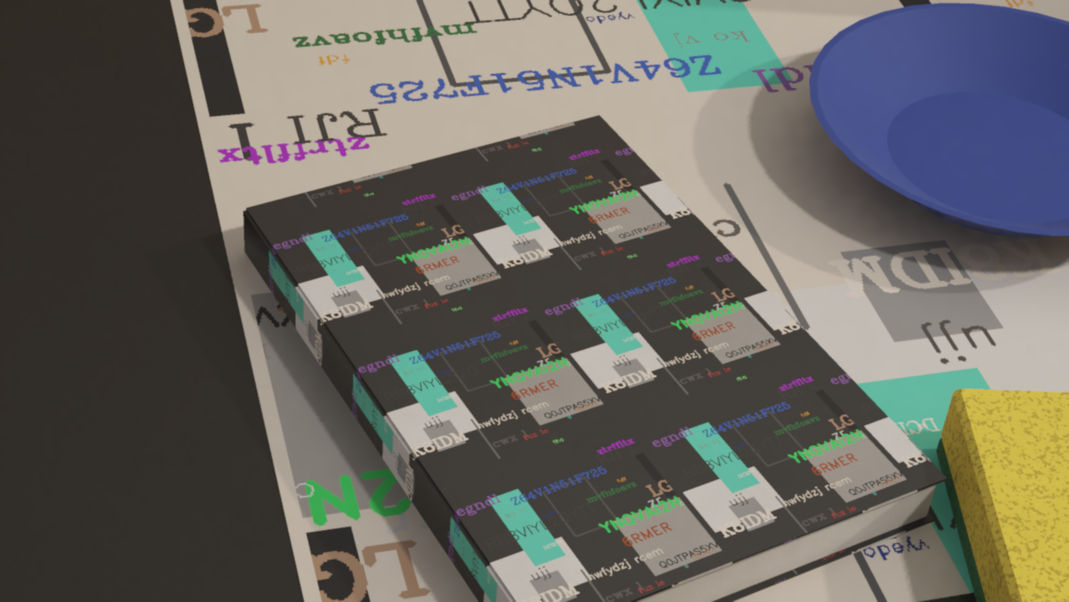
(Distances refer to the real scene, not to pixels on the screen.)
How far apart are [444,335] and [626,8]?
24.0cm

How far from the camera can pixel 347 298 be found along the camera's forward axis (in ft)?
1.953

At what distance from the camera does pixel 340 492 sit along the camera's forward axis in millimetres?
557

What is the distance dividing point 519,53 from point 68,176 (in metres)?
0.185

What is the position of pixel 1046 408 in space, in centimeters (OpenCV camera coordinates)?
(15.4, 3.2, 56.7)

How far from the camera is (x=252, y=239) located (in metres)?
0.626

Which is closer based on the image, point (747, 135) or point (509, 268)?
point (509, 268)

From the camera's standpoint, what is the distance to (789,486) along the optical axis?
546mm

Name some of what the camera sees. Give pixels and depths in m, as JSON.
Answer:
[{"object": "book", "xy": [583, 377], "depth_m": 0.575}]

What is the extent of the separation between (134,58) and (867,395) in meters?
0.317

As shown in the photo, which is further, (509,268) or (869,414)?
(509,268)

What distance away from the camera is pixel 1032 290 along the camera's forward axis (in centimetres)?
65.3

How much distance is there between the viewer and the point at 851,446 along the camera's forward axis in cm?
56.1

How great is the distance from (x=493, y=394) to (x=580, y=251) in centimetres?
7.6

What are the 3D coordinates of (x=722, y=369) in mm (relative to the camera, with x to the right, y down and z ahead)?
(58, 21, 583)

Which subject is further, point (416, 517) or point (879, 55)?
point (879, 55)

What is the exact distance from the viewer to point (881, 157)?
0.695 metres

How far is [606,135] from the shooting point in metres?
0.674
